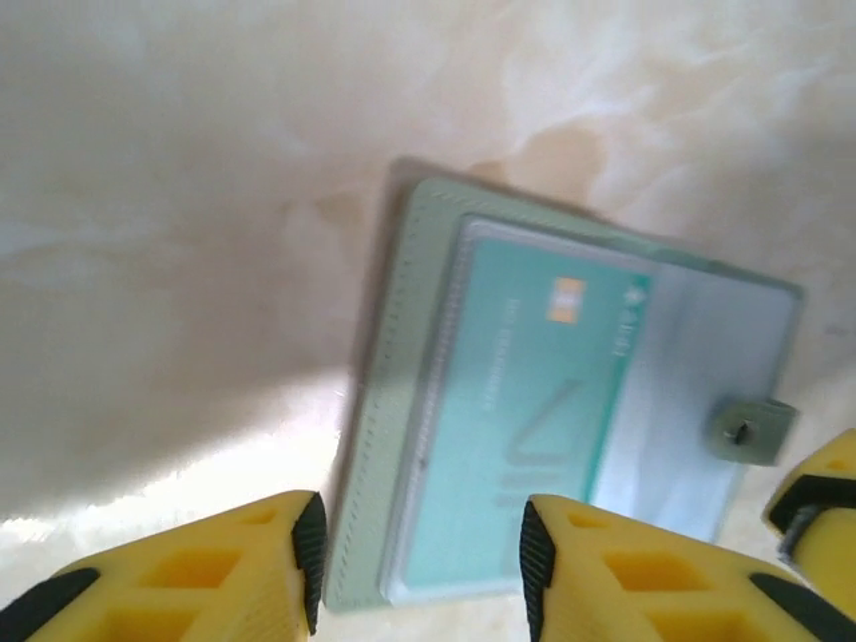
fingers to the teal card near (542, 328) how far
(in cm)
5.5 cm
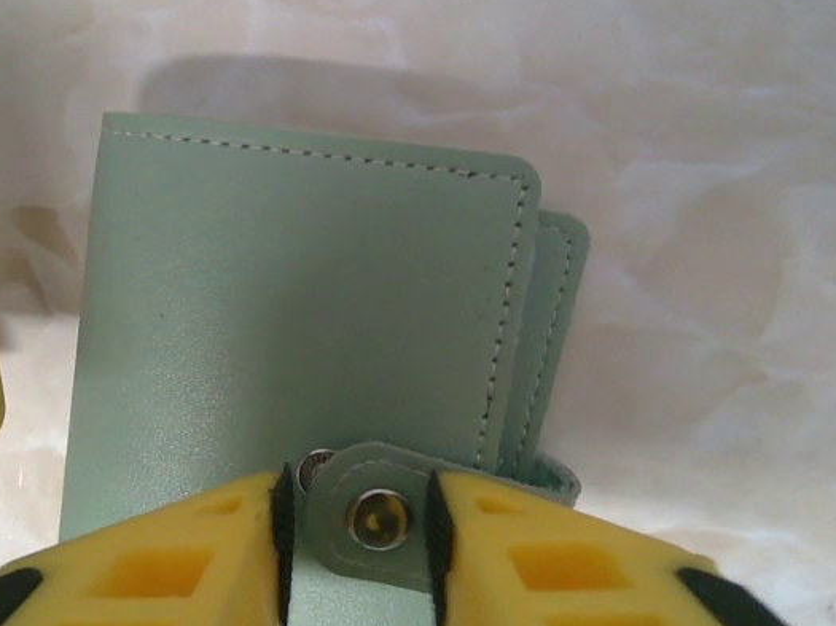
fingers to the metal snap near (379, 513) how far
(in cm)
0.3 cm
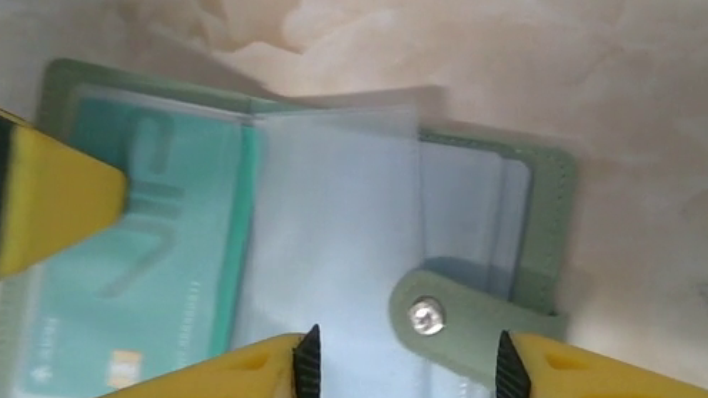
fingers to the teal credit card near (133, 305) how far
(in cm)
11.0 cm
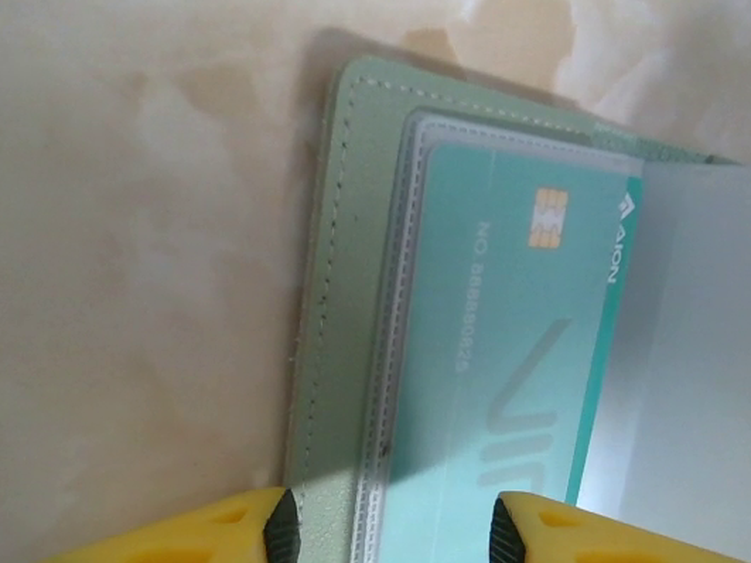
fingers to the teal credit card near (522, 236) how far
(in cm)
5.4 cm
